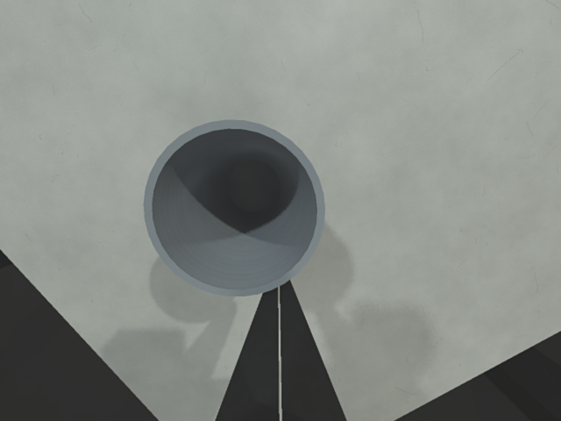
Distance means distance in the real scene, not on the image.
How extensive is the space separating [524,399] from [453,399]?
1.425ft

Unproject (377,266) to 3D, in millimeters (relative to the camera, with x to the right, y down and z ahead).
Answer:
(85, 49, 217)

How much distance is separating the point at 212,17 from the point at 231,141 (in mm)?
128

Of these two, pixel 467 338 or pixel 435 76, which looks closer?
pixel 435 76

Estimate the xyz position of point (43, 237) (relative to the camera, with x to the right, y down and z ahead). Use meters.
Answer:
(-0.192, 0.022, 0.201)

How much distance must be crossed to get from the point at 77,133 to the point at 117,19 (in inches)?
3.38

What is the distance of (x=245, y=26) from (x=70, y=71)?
0.130m

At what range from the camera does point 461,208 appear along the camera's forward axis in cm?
21.0

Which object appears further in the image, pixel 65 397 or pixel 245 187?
pixel 65 397

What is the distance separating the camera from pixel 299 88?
0.187 meters

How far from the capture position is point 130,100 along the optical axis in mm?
184

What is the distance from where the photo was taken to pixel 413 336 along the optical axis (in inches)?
9.13

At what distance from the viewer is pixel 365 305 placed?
224 mm

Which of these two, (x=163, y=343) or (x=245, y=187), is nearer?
(x=245, y=187)

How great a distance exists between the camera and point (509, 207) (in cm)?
21.1

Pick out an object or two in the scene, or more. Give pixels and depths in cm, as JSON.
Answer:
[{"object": "cup", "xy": [234, 208], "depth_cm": 18.9}]

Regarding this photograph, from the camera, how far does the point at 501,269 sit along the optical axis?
0.222m

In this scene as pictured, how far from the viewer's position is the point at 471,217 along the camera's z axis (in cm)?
21.2
